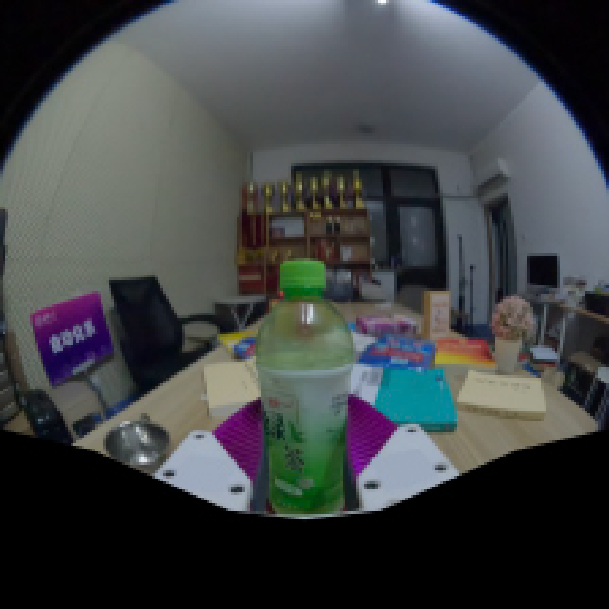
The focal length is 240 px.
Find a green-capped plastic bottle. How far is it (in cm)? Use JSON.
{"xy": [305, 390], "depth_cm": 9.8}
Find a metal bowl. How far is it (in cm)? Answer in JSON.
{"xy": [134, 439], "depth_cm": 16.4}
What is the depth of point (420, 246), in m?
3.06
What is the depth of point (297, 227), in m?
3.16
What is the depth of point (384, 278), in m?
3.04
